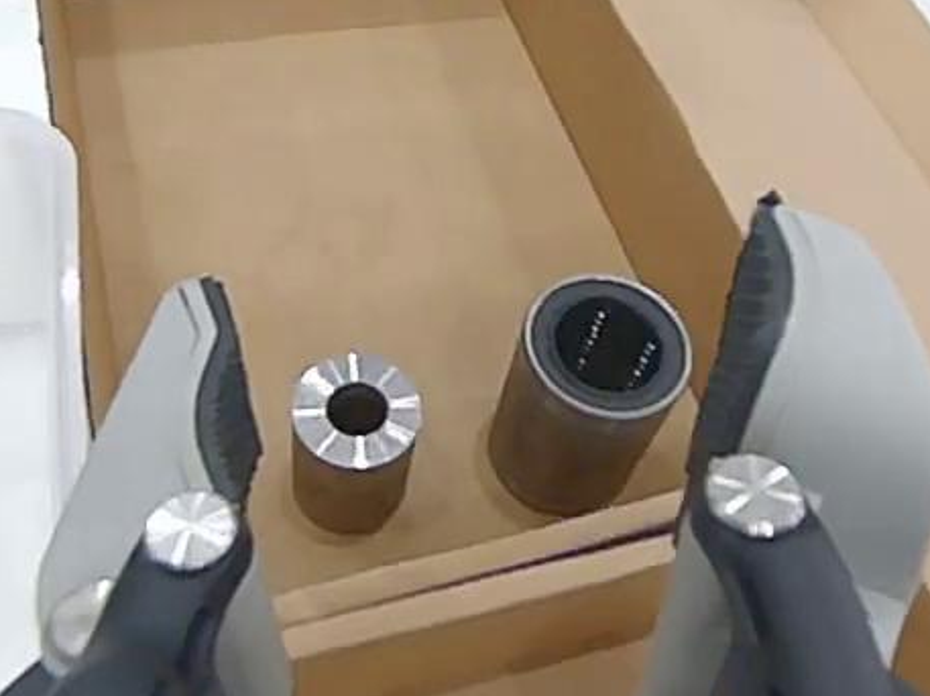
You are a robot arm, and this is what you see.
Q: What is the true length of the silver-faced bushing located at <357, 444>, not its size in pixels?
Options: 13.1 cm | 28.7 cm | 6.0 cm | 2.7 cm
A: 6.0 cm
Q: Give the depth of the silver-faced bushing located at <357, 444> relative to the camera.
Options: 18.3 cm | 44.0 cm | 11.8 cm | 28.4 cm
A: 28.4 cm
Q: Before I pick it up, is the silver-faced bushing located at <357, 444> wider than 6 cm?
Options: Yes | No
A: No
